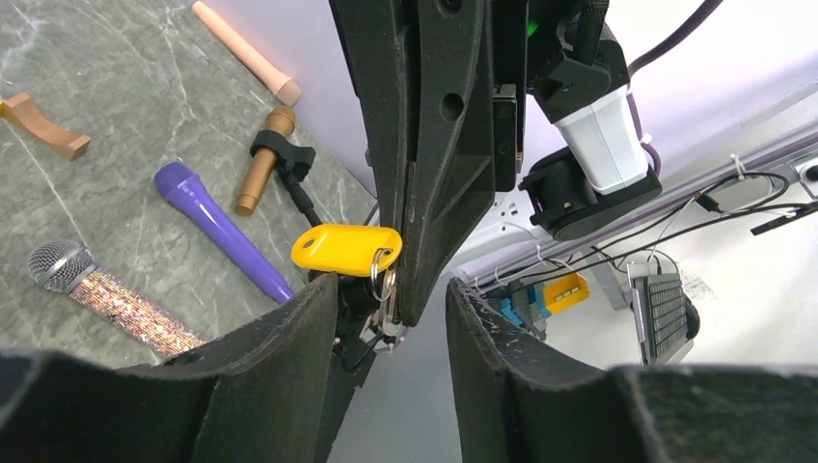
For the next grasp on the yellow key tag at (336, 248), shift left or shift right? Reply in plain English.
That's left.
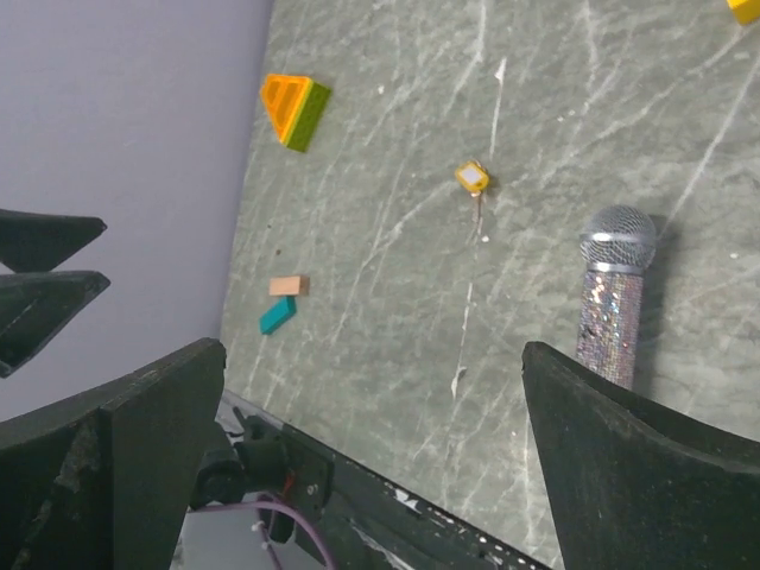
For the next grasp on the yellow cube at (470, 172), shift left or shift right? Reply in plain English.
That's right.
